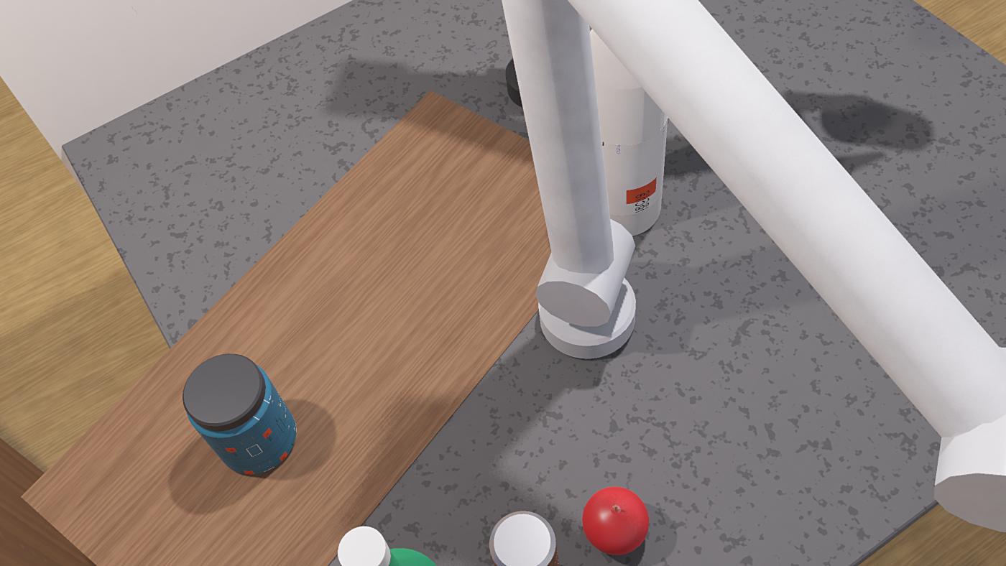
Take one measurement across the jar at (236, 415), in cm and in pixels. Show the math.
True size ≈ 7.7 cm
Opposite edges: (203, 437), (276, 390)
Size in the image = √((276 − 203)² + (437 − 390)²) = 87 px
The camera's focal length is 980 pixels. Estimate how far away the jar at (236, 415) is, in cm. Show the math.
Depth = focal length × true size ÷ size in the image = 980 × 7.7 ÷ 87 = 86.7 cm
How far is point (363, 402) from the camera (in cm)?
100.5
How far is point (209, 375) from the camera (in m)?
0.907
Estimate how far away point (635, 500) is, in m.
0.874
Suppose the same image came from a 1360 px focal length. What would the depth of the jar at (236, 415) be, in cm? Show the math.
Depth = focal length × true size ÷ size in the image = 1360 × 7.7 ÷ 87 = 120.4 cm
